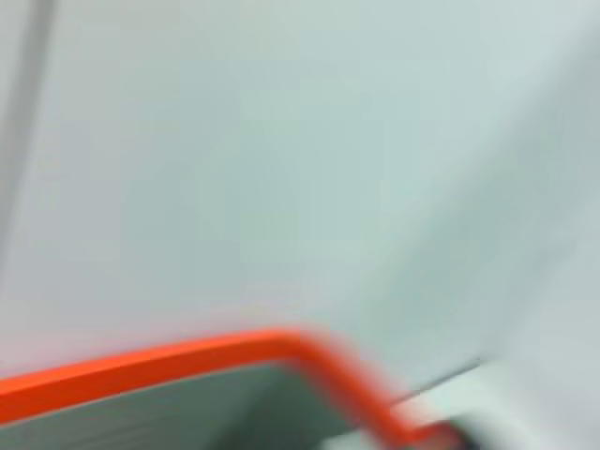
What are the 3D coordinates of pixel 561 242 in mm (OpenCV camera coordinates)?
(338, 17, 730)

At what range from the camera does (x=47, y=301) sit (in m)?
0.272

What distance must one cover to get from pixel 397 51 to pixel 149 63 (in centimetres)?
15.6

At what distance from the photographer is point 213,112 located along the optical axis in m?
0.271

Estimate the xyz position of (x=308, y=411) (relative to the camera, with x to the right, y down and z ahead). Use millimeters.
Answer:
(11, 135, 425)

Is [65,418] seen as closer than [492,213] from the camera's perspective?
Yes

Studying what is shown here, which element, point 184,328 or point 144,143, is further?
point 184,328

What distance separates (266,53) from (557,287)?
0.719 metres

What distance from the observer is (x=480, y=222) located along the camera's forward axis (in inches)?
21.24

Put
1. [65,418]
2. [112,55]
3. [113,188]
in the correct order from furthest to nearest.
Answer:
[65,418]
[113,188]
[112,55]

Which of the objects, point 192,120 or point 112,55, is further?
point 192,120

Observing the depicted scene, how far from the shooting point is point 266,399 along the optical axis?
1.382 ft

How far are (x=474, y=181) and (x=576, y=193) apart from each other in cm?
25.4

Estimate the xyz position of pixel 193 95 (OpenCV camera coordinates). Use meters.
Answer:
(-0.045, -0.060, 0.258)

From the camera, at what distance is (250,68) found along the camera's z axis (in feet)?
0.893

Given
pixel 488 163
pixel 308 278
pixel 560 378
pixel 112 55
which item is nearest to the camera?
pixel 112 55

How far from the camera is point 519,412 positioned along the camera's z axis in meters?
0.715

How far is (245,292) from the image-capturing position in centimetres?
36.3

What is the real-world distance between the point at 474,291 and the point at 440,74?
1.035 ft

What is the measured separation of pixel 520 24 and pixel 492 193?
167 mm

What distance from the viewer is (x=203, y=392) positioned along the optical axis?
0.369 meters

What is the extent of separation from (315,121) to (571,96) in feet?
1.014

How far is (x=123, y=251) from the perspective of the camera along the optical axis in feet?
0.932
